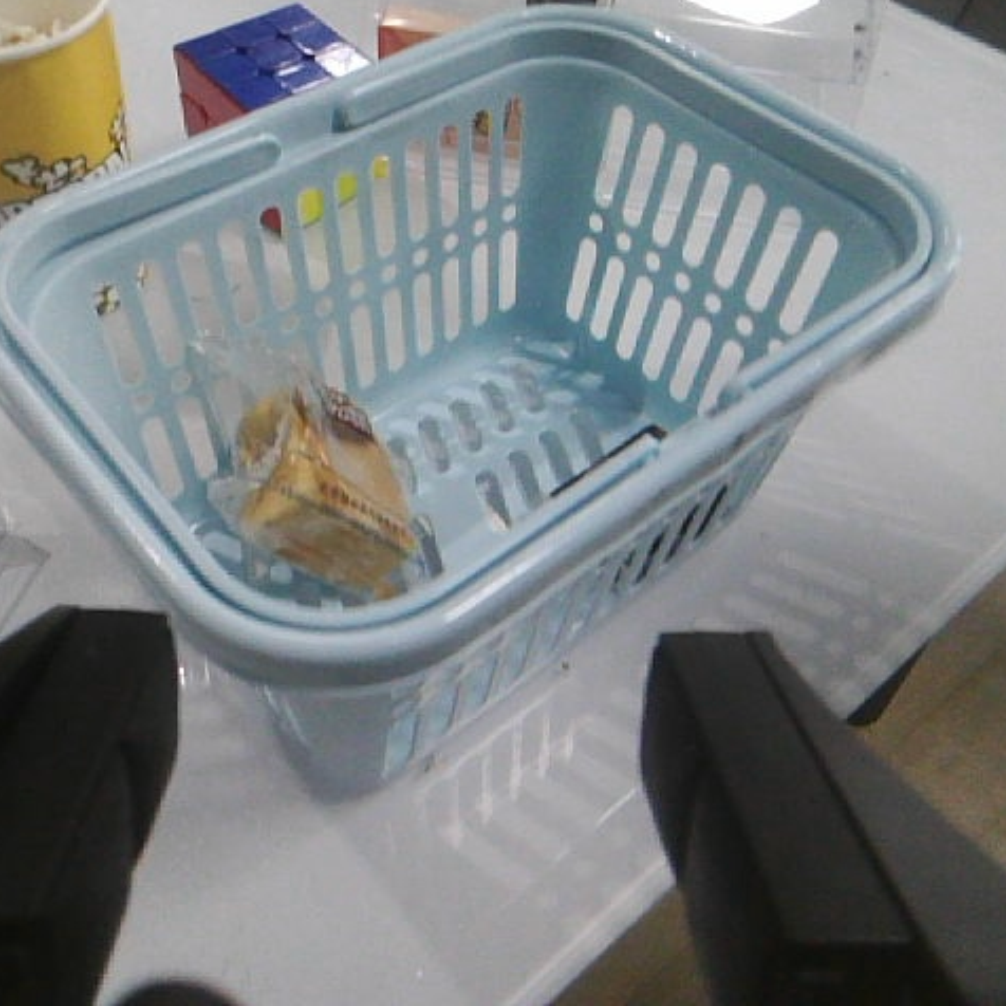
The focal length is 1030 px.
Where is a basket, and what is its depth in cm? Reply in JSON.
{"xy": [567, 377], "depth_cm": 56.8}
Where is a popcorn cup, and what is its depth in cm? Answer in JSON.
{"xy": [5, 77], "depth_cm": 46.1}
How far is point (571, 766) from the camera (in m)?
0.438
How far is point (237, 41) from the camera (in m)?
0.623
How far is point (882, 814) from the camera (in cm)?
8.2
